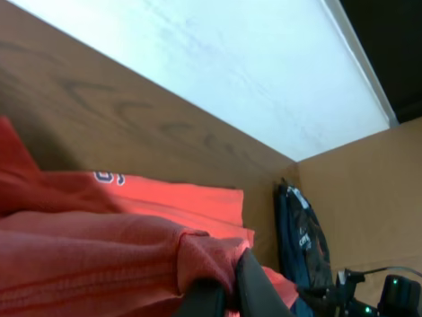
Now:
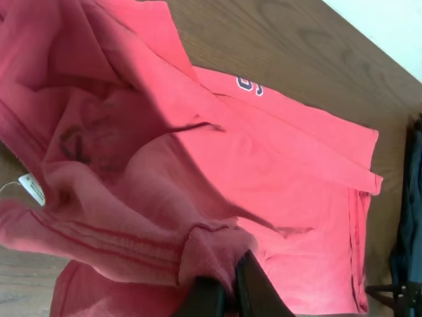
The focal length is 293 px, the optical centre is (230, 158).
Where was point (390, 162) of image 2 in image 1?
[263, 226]
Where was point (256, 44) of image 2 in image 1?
[118, 144]
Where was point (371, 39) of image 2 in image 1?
[229, 123]
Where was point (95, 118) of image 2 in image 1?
out of view
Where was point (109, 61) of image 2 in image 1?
out of view
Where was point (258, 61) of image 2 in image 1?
[121, 159]
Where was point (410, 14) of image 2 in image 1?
[254, 105]
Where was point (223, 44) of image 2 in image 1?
[81, 149]
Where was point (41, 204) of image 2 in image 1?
out of view
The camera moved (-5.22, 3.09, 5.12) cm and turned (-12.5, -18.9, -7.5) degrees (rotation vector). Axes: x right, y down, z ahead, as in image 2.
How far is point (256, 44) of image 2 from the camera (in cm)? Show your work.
Match in image 1: (118, 144)
Lens distortion: small
Without the rotation = (118, 144) rotated by (12.5, 18.9, 7.5) degrees = (224, 73)
Shift in x = 224 - 256 = -32 px
Pixels from centre = 224 - 230 = -6 px
Depth = (focal length · move right - pixels from centre · move ahead) / shift = (293 · (-5.22) - (-6) · 5.12) / (-32) = (-1529.46 - (-30.72)) / (-32) = -1498.74 / (-32) = 46.8 cm
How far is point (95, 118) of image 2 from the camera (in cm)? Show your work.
Match in image 1: out of view, so can't triangulate
Depth ≈ 29.2 cm
